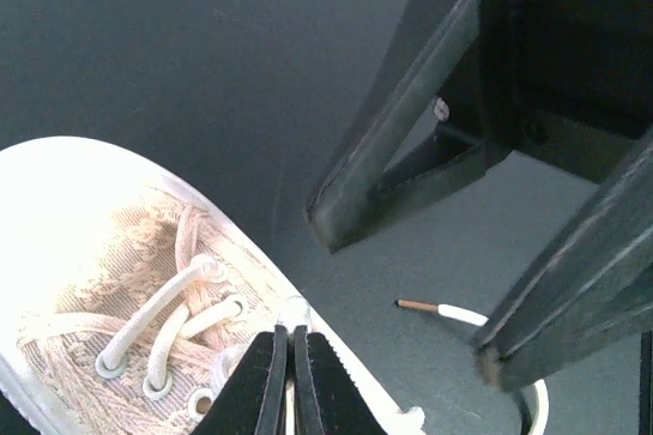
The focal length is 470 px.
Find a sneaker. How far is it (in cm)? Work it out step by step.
Pixel: (108, 296)
Opposite edges: (2, 391), (183, 181)
Apparent span = sqrt((183 - 2)**2 + (391 - 181)**2) = 277 px
Physical span ~ 8.9 cm
Depth = focal length * physical span / apparent span = 470 * 8.9 / 277 = 15.1 cm
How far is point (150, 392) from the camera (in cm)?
13.5
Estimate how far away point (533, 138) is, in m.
0.137
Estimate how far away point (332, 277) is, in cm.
23.0
